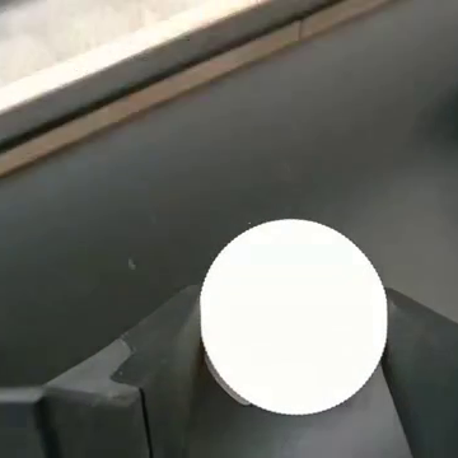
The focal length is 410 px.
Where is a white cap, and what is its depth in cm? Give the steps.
Position in the image: (294, 294)
Edges: (293, 220), (293, 414)
Apparent size = 414 - 220 = 194 px
Actual size ≈ 4.3 cm
Distance from the camera = focal length × actual size / apparent size = 410 × 4.3 / 194 = 9.1 cm
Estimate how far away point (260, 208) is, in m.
0.242
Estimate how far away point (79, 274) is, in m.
0.225
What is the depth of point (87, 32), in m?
0.267
